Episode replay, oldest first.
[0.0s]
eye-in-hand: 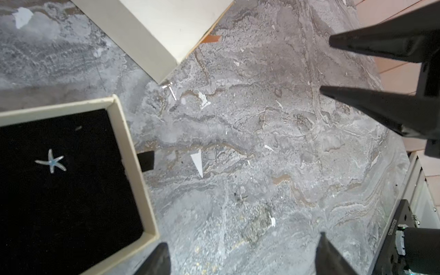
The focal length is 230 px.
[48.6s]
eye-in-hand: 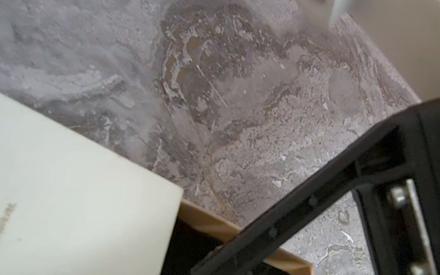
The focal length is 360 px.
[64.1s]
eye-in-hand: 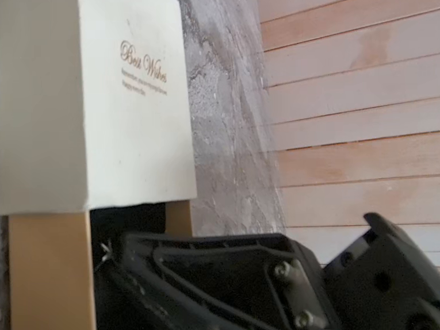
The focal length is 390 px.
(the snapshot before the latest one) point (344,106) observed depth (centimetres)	29.6
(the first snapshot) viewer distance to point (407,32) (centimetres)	12.2
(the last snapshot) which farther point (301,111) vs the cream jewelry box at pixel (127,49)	point (301,111)
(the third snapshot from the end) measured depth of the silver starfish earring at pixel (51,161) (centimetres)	11.5
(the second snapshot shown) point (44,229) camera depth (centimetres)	10.5
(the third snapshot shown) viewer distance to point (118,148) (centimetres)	11.6
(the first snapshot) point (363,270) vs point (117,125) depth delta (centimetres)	16.5
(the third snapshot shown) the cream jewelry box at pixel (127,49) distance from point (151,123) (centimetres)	2.7
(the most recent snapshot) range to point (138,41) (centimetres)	13.9
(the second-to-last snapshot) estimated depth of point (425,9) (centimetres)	9.0
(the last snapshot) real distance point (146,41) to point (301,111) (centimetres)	67.7
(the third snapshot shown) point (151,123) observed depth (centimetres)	14.2
